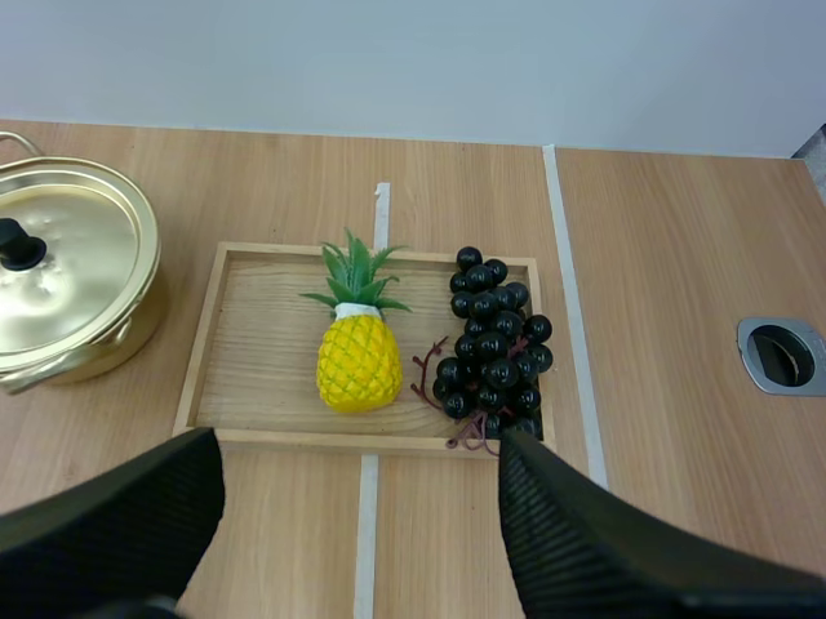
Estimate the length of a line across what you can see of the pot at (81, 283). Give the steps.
Physical span ≈ 16.2 cm
Edge pixels: (83, 160), (83, 378)
Span in pixels = 378 − 160 = 218 px
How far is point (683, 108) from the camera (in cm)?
46.7
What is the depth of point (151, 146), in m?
0.479
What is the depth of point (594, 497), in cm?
8.1
